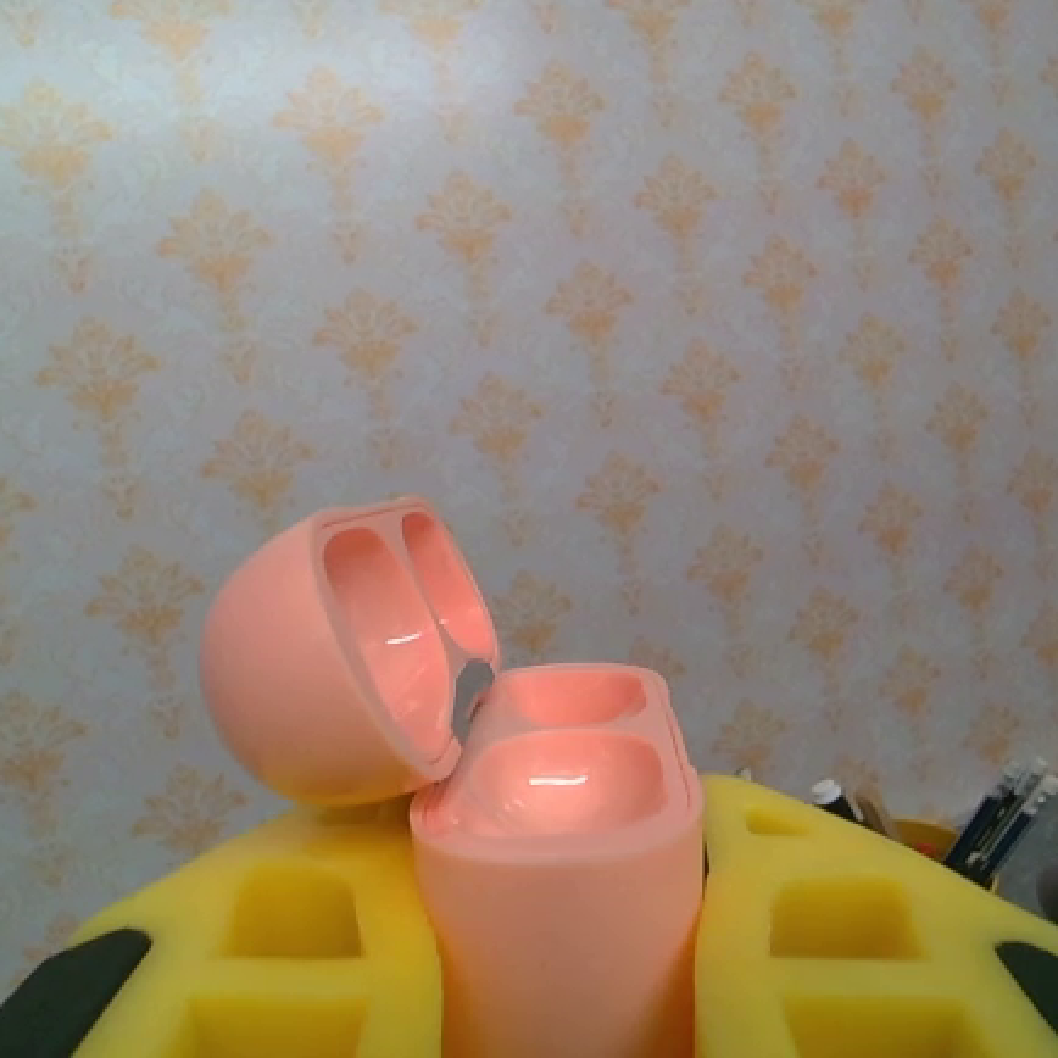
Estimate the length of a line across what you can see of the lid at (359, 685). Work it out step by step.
Actual span ≈ 2.1 cm
Edges: (295, 525), (402, 792)
Span in pixels = sqrt((402 - 295)^2 + (792 - 525)^2) = 288 px
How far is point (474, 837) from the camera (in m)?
0.064
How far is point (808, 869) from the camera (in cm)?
7.0
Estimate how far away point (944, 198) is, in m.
0.701
